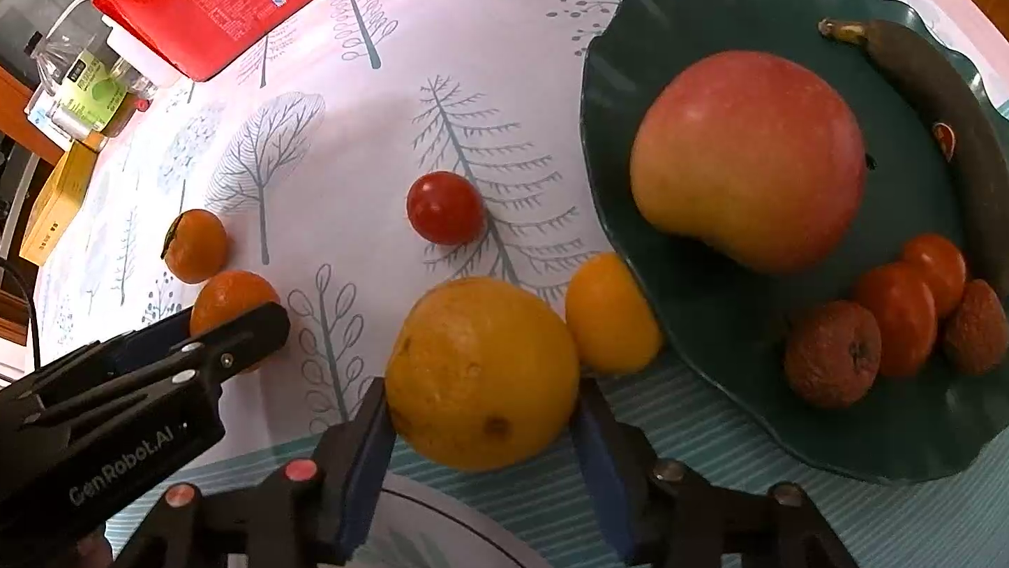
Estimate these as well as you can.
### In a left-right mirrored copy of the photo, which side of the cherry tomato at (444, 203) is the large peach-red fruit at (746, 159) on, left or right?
left

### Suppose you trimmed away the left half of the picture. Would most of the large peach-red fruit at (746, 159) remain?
yes

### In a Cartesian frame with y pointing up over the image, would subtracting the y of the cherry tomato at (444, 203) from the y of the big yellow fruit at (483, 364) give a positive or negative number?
negative

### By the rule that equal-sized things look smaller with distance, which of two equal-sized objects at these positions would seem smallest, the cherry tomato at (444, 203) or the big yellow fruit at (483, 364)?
the cherry tomato

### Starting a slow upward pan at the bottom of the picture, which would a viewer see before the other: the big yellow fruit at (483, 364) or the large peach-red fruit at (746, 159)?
the big yellow fruit

